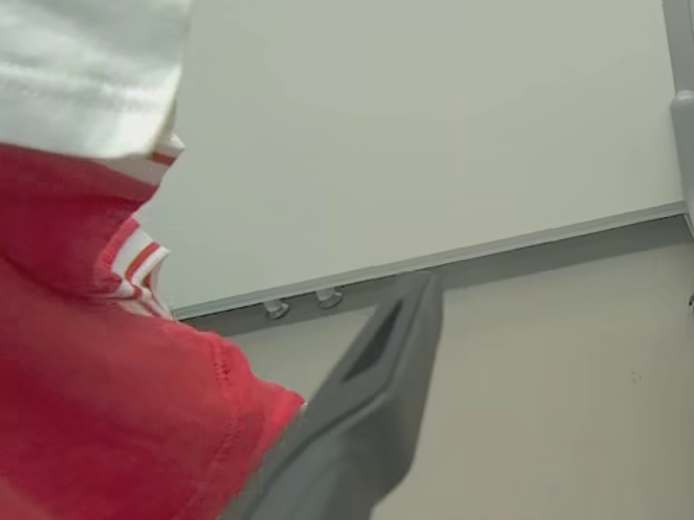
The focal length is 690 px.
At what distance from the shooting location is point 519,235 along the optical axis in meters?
0.953

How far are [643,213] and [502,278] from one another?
23.7cm

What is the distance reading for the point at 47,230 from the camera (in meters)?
0.201

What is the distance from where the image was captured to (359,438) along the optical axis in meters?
0.085

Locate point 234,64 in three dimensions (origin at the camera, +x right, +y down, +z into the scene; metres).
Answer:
(-0.134, -0.245, 0.919)

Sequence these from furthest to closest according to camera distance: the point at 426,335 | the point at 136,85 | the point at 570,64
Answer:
the point at 570,64 > the point at 136,85 > the point at 426,335

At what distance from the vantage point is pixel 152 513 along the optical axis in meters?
0.219

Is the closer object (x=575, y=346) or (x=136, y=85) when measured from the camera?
(x=136, y=85)

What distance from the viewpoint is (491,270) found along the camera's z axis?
104.8cm

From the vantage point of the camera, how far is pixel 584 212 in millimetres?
910

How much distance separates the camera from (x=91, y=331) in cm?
21.1

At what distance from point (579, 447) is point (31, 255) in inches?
24.44

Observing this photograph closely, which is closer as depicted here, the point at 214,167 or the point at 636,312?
the point at 636,312

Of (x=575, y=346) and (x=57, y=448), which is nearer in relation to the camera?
(x=57, y=448)

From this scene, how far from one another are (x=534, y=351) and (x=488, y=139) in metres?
0.285

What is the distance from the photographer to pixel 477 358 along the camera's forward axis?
89.0cm

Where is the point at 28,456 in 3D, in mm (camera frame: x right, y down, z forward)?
(-82, 52, 213)

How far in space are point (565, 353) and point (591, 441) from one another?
5.86 inches

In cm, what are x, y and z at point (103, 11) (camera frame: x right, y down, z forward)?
(-5.6, -6.0, 18.3)

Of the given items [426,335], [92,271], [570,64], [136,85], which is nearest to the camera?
[426,335]

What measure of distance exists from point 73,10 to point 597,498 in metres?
0.621

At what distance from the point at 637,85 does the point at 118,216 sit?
0.759 metres

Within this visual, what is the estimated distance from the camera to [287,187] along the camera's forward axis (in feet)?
3.267
